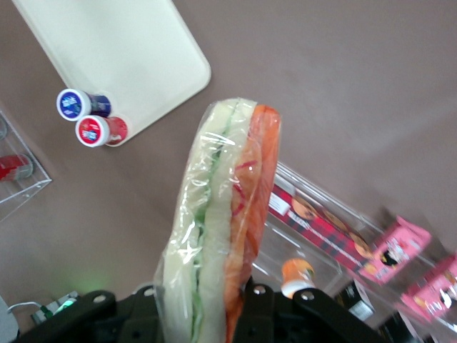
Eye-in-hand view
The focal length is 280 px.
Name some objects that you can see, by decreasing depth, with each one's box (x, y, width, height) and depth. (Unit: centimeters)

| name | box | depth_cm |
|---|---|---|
| clear plastic tray | [0, 110, 51, 112] | 62.0 |
| red bottle | [0, 154, 34, 28] | 56.3 |
| clear plastic tray | [253, 163, 204, 180] | 52.9 |
| white cutting board | [13, 0, 198, 145] | 52.0 |
| red bottle | [75, 115, 53, 32] | 47.5 |
| pink snack package | [401, 254, 56, 66] | 44.2 |
| pink snack package | [359, 217, 72, 67] | 43.7 |
| red plaid cookie box | [269, 184, 101, 87] | 41.1 |
| orange bottle | [281, 259, 34, 40] | 40.8 |

